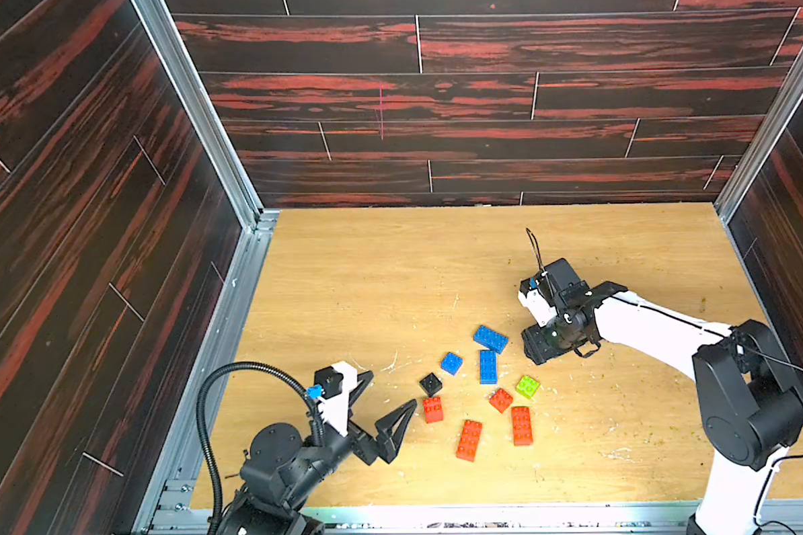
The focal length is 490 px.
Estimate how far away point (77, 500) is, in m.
0.707
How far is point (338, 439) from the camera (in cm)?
65.6
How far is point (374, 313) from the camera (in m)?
1.045
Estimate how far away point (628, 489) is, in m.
0.832
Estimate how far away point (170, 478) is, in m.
0.867
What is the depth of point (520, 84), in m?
0.971
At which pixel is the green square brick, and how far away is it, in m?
(526, 386), 0.924 m
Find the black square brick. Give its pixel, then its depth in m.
(430, 383), 0.924 m
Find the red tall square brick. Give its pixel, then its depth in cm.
(434, 407), 87.9 cm
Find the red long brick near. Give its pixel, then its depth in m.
(466, 449), 0.850 m
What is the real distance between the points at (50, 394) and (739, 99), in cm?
127.5
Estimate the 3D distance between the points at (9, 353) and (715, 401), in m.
0.821
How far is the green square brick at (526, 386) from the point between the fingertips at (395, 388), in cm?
29.1
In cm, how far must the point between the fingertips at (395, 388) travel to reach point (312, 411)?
14.2
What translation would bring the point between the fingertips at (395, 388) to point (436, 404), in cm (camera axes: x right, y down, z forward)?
5.4, 6.5, 14.3
